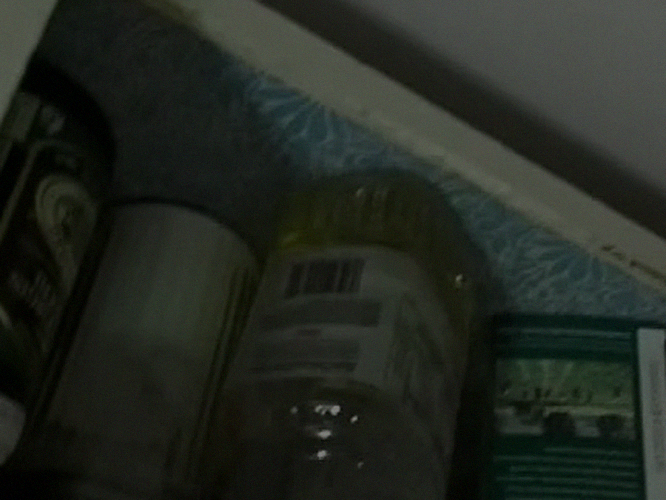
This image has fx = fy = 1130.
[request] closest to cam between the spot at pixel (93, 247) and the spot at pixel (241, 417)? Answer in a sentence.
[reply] Of the two, the spot at pixel (93, 247) and the spot at pixel (241, 417), the one nearest the camera is the spot at pixel (241, 417).
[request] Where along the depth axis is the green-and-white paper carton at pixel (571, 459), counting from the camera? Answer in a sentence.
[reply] The picture puts the green-and-white paper carton at pixel (571, 459) at a depth of 39.8 cm.
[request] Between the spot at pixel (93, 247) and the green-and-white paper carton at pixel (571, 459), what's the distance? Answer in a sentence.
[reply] As the crow flies, the spot at pixel (93, 247) to the green-and-white paper carton at pixel (571, 459) is 18.9 cm.
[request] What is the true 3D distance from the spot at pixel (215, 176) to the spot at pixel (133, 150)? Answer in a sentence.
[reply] From the spot at pixel (215, 176) to the spot at pixel (133, 150) it is 3.0 cm.
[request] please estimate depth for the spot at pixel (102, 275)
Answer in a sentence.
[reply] Looking through the camera, the spot at pixel (102, 275) is about 40.5 cm away.
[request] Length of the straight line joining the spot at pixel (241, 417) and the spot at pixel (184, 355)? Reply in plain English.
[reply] Straight-line distance, the spot at pixel (241, 417) to the spot at pixel (184, 355): 5.6 cm.
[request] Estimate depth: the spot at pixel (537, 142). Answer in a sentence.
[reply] From the viewpoint of this photo, the spot at pixel (537, 142) is 50.9 cm away.
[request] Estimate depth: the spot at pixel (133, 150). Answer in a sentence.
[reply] The range from the camera to the spot at pixel (133, 150) is 40.7 cm.
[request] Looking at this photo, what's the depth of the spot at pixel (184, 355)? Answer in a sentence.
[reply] The range from the camera to the spot at pixel (184, 355) is 39.6 cm.
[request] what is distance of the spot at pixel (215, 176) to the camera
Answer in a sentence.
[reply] From the lens, the spot at pixel (215, 176) is about 41.3 cm away.
